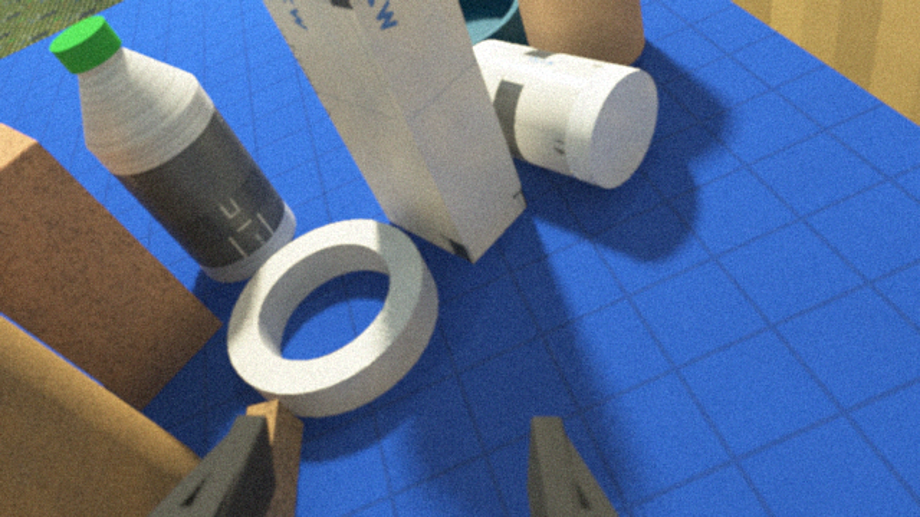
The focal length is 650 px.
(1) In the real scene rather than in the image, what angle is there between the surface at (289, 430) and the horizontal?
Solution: about 90 degrees
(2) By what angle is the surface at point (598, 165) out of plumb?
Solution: about 1 degree
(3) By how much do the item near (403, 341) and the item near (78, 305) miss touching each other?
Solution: about 0.027 m
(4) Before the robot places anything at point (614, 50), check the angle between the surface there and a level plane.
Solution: about 90 degrees
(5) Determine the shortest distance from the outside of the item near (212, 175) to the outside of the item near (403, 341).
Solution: about 0.027 m
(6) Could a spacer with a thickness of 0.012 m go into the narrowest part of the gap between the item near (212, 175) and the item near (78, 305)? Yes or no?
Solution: yes
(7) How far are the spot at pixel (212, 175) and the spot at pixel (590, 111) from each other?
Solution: about 0.207 m
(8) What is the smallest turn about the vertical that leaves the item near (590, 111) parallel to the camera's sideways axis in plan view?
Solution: about 42 degrees
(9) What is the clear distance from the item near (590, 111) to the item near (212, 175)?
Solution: about 0.113 m
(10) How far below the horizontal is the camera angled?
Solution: about 45 degrees
